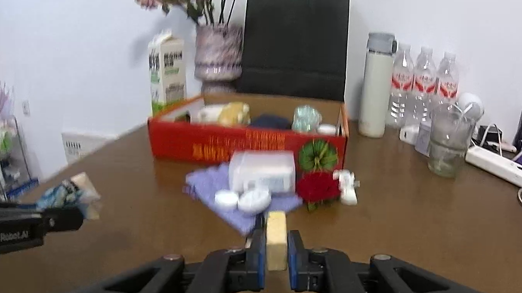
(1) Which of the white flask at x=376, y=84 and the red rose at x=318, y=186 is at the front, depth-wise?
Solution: The red rose.
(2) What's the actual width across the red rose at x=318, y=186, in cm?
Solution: Roughly 5.5 cm.
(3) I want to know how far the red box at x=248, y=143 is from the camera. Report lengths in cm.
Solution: Roughly 42.7 cm.
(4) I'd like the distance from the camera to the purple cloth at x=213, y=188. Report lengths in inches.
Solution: Roughly 14.9 in.
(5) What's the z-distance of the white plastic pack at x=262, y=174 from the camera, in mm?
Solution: Roughly 355 mm.
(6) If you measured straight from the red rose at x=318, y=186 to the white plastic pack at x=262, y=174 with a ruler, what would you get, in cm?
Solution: Roughly 7.1 cm.
